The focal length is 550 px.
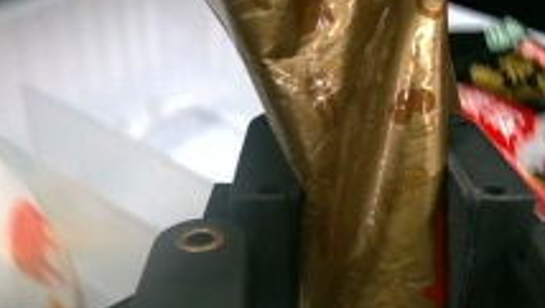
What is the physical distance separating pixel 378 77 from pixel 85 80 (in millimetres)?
232

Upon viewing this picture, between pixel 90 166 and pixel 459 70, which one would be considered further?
pixel 459 70

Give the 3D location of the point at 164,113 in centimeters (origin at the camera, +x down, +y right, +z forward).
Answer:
(-2.4, -6.4, 34.3)

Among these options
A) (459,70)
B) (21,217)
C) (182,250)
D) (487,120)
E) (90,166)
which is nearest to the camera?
(182,250)

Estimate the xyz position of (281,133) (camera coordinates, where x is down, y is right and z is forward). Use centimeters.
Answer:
(-0.3, 0.2, 8.7)

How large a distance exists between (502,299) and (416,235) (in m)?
0.016

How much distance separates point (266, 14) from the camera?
0.280 feet

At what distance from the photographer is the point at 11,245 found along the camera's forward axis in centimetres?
16.6

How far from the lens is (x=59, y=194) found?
0.215 m

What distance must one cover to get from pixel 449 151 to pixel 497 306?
0.026 metres

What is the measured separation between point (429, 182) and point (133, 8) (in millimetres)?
246

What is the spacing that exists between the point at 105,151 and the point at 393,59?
0.174 metres

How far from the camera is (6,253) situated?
0.534 feet

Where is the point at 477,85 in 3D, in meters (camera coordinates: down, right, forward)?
(-0.045, 0.135, 0.355)

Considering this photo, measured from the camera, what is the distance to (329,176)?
0.280 ft

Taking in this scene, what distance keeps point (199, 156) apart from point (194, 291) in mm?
253

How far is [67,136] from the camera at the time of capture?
0.248 meters

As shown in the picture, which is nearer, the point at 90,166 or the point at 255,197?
the point at 255,197

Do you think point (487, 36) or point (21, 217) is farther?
point (487, 36)

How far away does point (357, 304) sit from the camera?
8.3 centimetres

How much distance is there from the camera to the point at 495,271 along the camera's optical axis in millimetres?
78

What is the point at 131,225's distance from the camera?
0.196 m

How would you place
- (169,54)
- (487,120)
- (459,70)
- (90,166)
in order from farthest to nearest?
1. (459,70)
2. (169,54)
3. (487,120)
4. (90,166)
